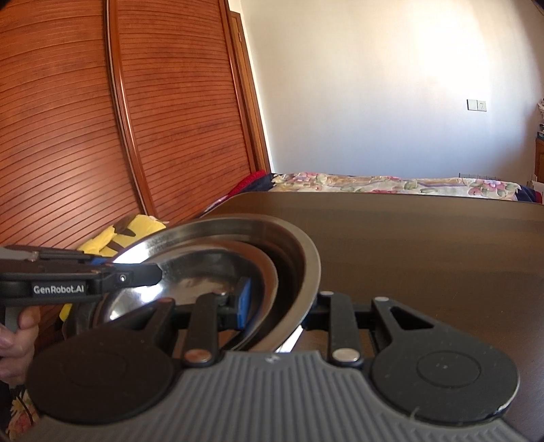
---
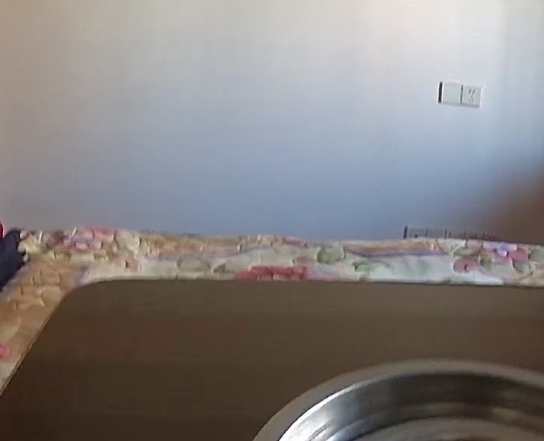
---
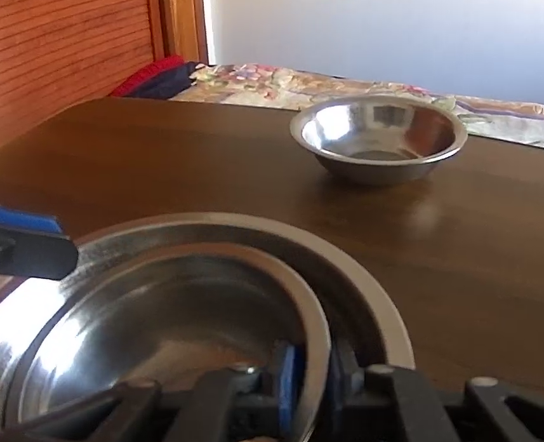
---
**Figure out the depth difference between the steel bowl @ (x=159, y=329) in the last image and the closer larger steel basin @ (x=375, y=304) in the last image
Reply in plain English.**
Something like 0.05 meters.

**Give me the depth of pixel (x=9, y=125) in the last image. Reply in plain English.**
It's 0.94 meters away.

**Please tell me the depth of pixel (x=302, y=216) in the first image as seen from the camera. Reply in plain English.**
That's 0.39 meters.

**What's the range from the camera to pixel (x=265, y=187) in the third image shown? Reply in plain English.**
The depth is 0.33 meters.

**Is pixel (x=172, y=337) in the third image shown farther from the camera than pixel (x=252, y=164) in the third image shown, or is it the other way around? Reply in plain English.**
Pixel (x=252, y=164) in the third image shown is the farther one.

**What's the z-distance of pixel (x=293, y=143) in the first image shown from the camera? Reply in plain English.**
2.19 meters, roughly.

